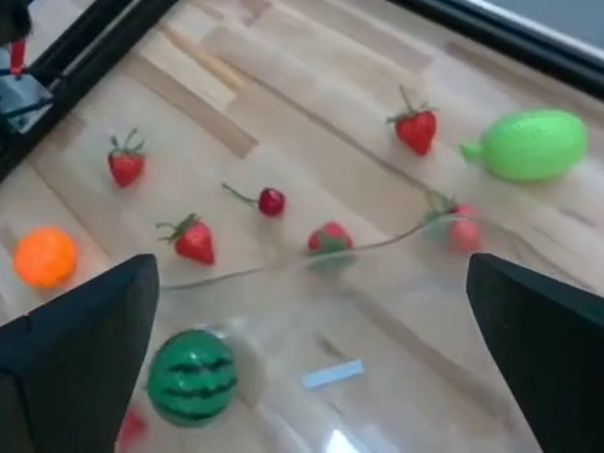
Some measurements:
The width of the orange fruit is 5.1 cm.
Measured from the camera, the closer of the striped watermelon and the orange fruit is the striped watermelon.
